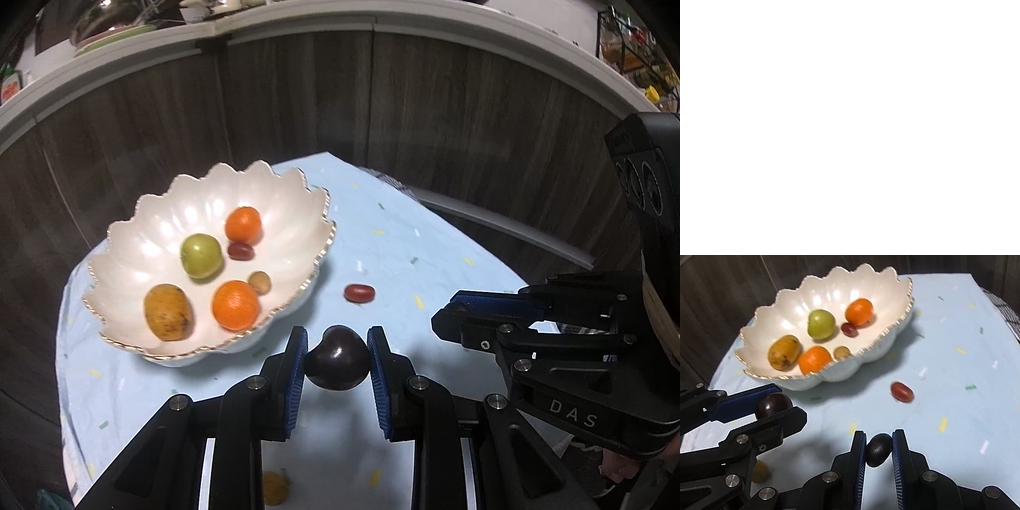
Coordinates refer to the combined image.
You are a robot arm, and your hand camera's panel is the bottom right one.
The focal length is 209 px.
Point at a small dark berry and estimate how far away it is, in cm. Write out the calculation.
Location: (878, 449)
Edge pixels: (868, 442), (888, 457)
Size in the image = sqrt((888 - 868)^2 + (457 - 442)^2) = 25 px
True size: about 1.5 cm
Depth = focal length * true size / size in the image = 209 * 1.5 / 25 = 12.5 cm
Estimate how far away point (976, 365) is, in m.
0.24
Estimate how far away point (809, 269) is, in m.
0.51
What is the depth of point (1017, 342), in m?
0.24
